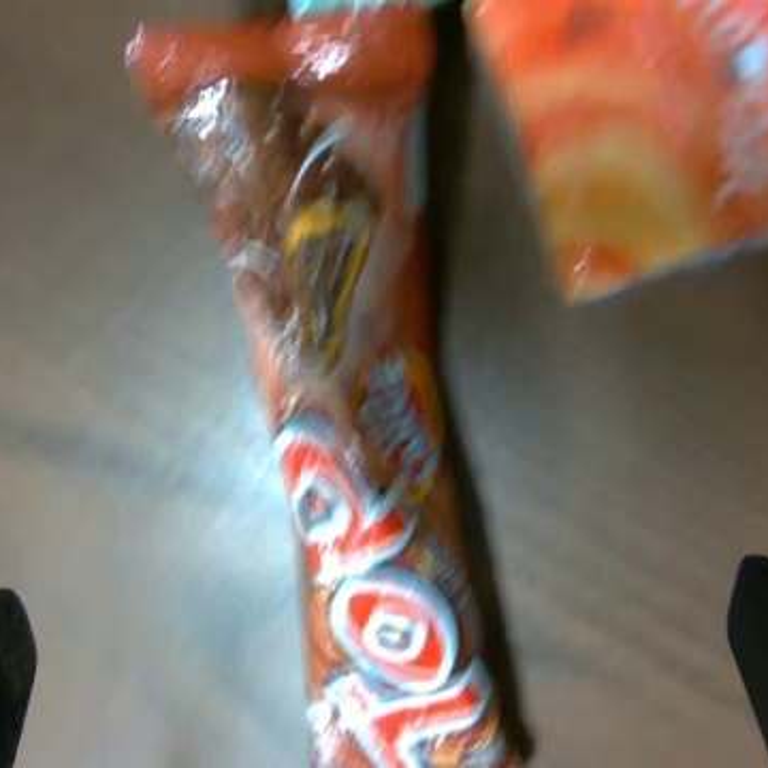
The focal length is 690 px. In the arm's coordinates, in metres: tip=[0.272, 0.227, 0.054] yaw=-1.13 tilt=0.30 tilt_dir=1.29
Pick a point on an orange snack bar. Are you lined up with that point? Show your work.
Orange snack bar: at (286, 103)
Where the gripper would land: (416, 505)
Gap right in the image ≈ -0.022 m
Gap up in the image ≈ 0.075 m
Image right, in the arm's axes = (cos(yaw), sin(yaw)) = (cos(-1.13), sin(-1.13)) = (0.427, -0.904)
Image up, in the arm's axes = (-sin(yaw), cos(yaw)) = (0.904, 0.427)
Move = gap right · image right + gap up · image up = -0.022 · (0.427, -0.904) + 0.075 · (0.904, 0.427) = (0.058, 0.052) m
Goal = tip + move = (0.272, 0.227) + (0.058, 0.052) = (0.330, 0.279) m
Distance to move = √(0.058² + 0.052²) = 0.078 m
Lined up (within 0.02 m)? 0.078 ≥ 0.02, so no
